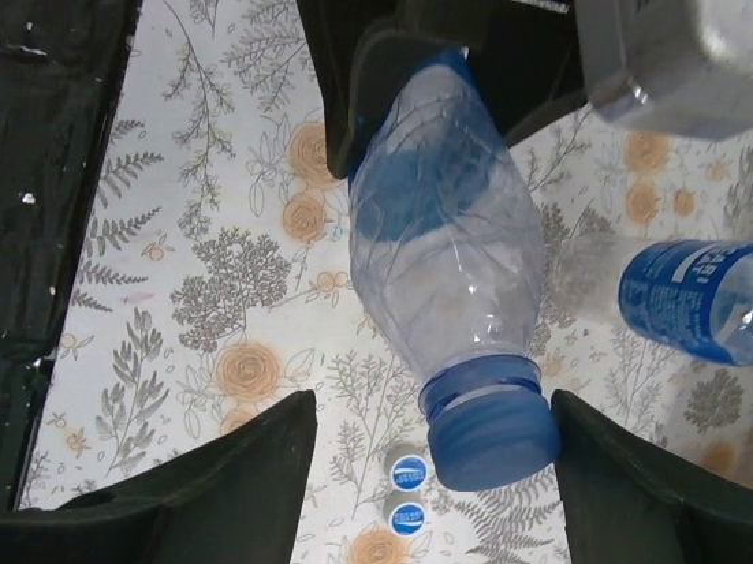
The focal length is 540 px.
> To increase the gap between the blue cap at column 492, row 440 and the label at column 668, row 287 by moving only the blue cap at column 492, row 440, do I sweep it left or right in the image?
Left
> Suppose we store range-from-camera for the blue cap at column 492, row 440 and the label at column 668, row 287. Which gets the minimum of the two ranges, the label at column 668, row 287 or the blue cap at column 492, row 440?
The blue cap
> Making a two-panel strip of the blue cap at column 492, row 440 and the label at column 668, row 287 arranged as they are in the photo, which panel goes on the left, the blue cap at column 492, row 440 or the label at column 668, row 287?
The blue cap
> In OpenGL-style texture coordinates with v = 0 at the bottom of the image, which has the smaller v, the label at column 668, row 287 or the blue cap at column 492, row 440?
The blue cap
> Consider two claims. First: the blue cap at column 492, row 440 is farther from the lens than the label at column 668, row 287. Second: the label at column 668, row 287 is farther from the lens than the blue cap at column 492, row 440. Which one is correct, the first claim or the second claim?
The second claim
